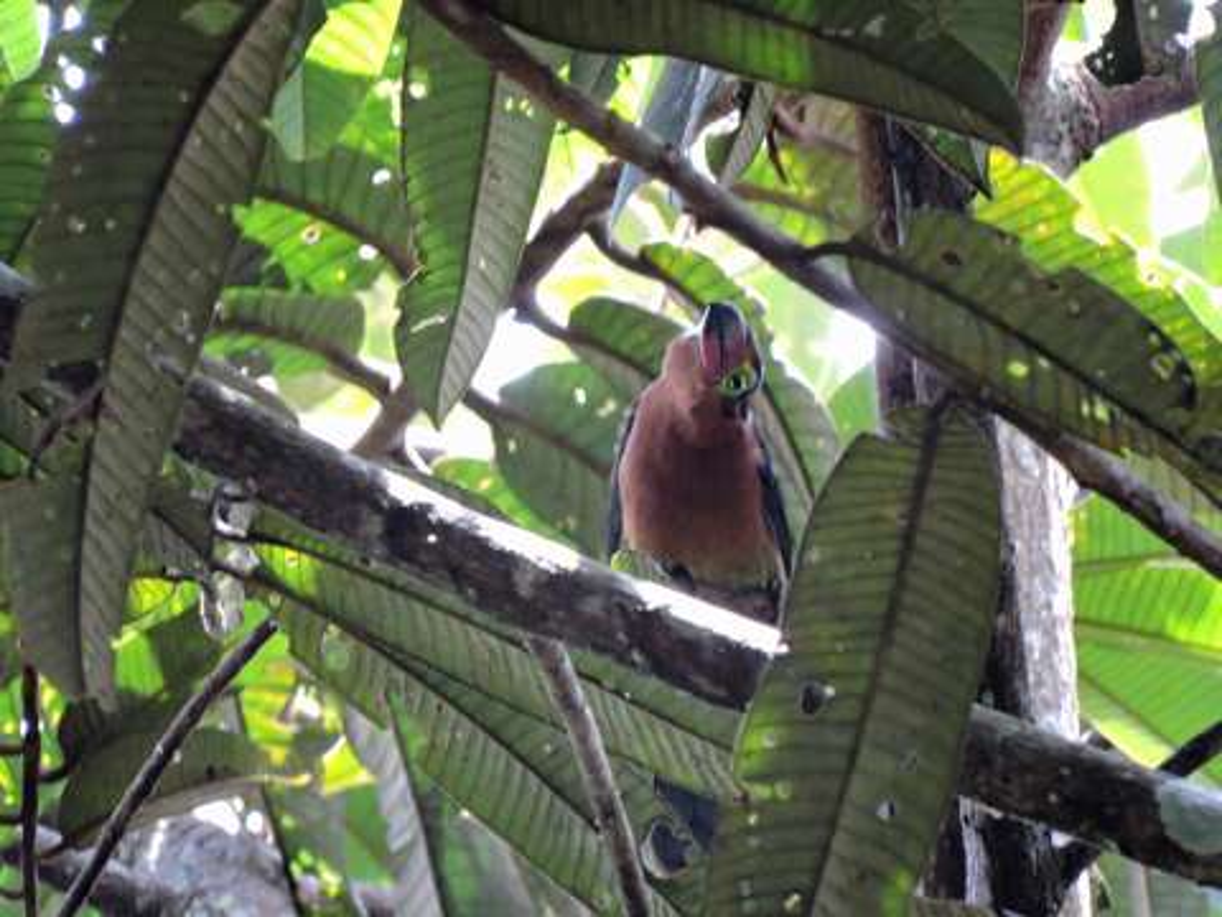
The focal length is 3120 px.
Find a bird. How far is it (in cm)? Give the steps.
Location: (698, 513)
Endpoints: (683, 869), (714, 304)
Size in pixels = √((714 − 683)² + (869 − 304)²) = 566 px
Actual size ≈ 29.0 cm
Depth = focal length × actual size ÷ size in pixels = 3120 × 29.0 ÷ 566 = 159.9 cm
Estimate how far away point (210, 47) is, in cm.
87.9
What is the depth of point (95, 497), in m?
0.898
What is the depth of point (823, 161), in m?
1.374
